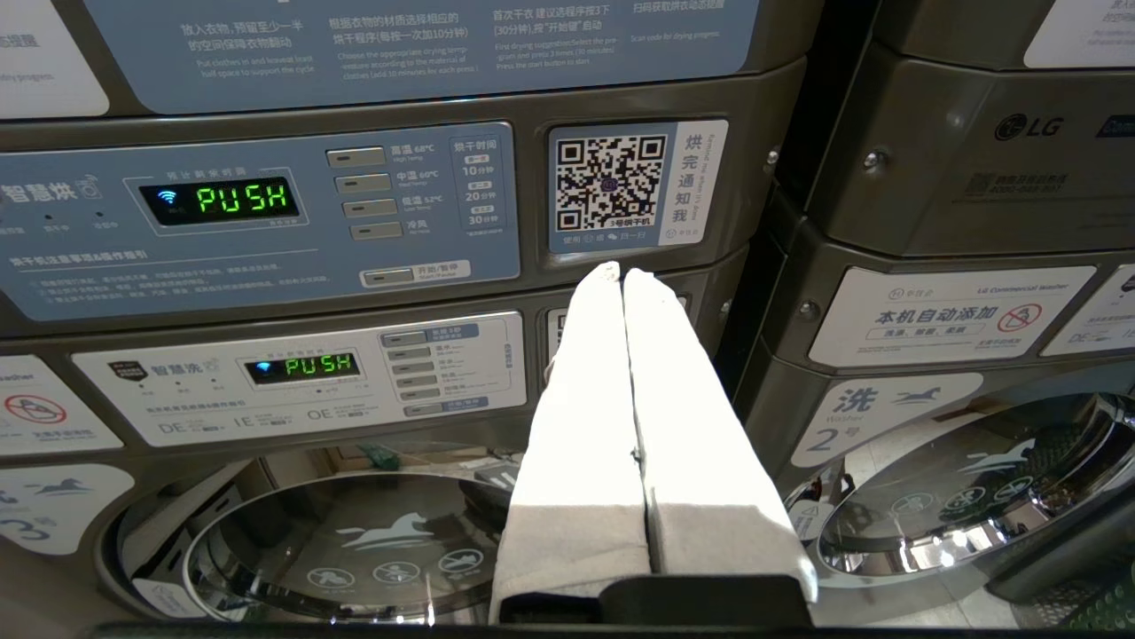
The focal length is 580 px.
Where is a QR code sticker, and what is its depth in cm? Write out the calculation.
Position in the image: (608, 167)
Edges: (556, 185), (660, 181)
Apparent size = sqrt((660 - 556)^2 + (185 - 181)^2) = 104 px
Real size: about 6.3 cm
Distance from the camera = focal length * real size / apparent size = 580 * 6.3 / 104 = 35.1 cm
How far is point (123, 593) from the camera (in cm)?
62.6
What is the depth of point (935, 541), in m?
0.85
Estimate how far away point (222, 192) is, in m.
0.30
